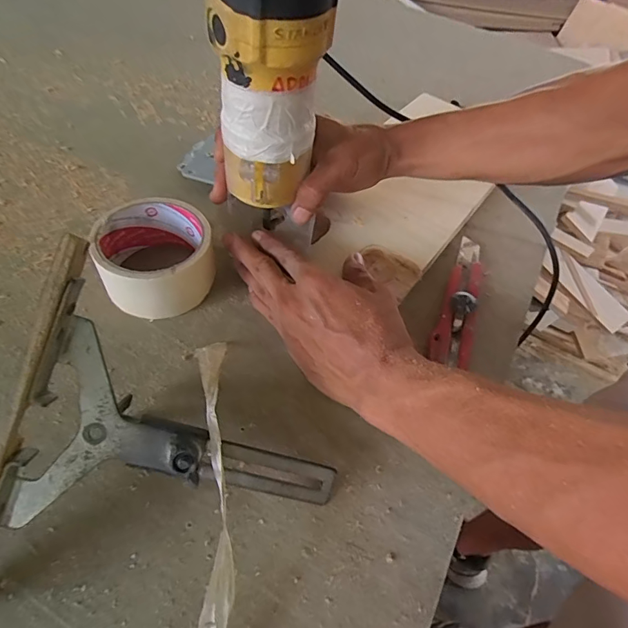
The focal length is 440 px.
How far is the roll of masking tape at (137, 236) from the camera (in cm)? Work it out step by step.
Endpoints: (88, 253), (214, 253)
Actual span ≈ 10.2 cm
Span in pixels = 214 - 88 = 126 px
Distance from the camera = focal length * actual span / span in pixels = 440 * 10.2 / 126 = 35.6 cm
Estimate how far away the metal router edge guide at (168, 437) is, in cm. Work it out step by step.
Endpoints: (14, 479), (334, 479)
Actual span ≈ 18.4 cm
Span in pixels = 334 - 14 = 320 px
Distance from the camera = focal length * actual span / span in pixels = 440 * 18.4 / 320 = 25.3 cm
